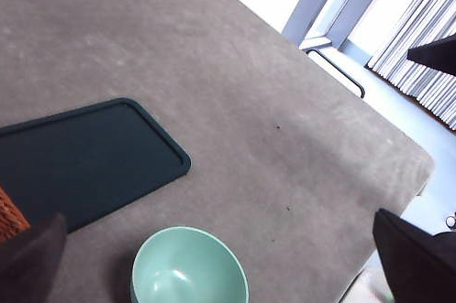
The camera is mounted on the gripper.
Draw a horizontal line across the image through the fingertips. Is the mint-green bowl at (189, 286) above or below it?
The mint-green bowl at (189, 286) appears below the fingertips in the image.
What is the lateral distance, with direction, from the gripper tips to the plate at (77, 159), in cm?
18.3cm left, more or less.
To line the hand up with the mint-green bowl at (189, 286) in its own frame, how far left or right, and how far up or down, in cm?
Go 3.6cm left and 25.6cm down.
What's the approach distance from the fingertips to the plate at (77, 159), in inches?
About 14.7in.
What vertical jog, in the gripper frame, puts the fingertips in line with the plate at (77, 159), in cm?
Go 15.7cm down.
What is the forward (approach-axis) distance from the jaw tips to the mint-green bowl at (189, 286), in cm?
Around 25.9cm forward.
